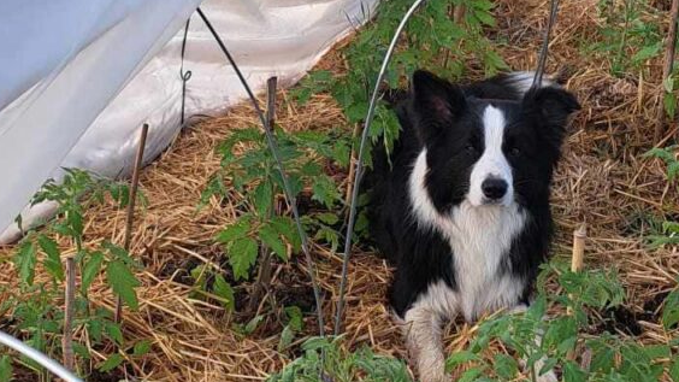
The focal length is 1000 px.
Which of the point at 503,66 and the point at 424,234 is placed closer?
the point at 424,234

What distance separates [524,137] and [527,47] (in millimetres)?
1775

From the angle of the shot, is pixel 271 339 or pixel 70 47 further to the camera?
pixel 271 339

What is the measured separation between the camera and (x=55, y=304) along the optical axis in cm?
293

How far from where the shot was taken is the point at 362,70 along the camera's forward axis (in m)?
3.17

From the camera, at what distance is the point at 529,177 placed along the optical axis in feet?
10.2

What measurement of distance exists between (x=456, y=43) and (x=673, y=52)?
2.76ft

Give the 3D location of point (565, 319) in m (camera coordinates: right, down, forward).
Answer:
(0.45, 0.26, 1.99)

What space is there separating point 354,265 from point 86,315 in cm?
116

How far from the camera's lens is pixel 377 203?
366 centimetres

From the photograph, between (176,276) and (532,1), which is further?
(532,1)

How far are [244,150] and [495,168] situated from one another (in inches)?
48.4

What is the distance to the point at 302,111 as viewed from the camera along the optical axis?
4.21 m

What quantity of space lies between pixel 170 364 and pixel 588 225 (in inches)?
63.8

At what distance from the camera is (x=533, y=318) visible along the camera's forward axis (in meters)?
1.92

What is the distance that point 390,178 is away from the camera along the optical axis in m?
3.56

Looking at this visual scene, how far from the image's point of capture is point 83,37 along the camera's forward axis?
206cm

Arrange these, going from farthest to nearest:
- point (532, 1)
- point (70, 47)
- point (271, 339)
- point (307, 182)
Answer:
point (532, 1) > point (307, 182) > point (271, 339) > point (70, 47)

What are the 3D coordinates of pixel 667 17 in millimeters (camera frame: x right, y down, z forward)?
(1434, -758, 4336)

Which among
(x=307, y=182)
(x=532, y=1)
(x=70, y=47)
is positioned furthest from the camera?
(x=532, y=1)

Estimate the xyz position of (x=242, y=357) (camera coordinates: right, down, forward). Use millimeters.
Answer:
(-284, 487, 2953)

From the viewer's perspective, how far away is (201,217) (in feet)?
11.8

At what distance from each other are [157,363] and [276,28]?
1.51 meters
